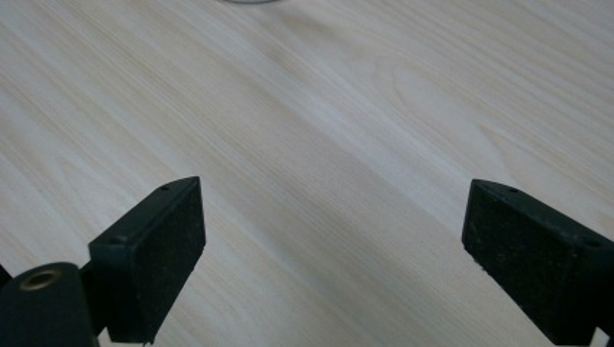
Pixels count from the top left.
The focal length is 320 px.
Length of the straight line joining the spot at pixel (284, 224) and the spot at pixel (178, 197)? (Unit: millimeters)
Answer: 113
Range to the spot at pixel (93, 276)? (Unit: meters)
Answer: 0.064
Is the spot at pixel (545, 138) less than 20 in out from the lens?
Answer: yes
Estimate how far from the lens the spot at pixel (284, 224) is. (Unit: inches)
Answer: 7.5
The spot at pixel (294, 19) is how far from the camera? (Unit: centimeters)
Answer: 22.9
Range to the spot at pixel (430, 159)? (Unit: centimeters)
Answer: 20.2
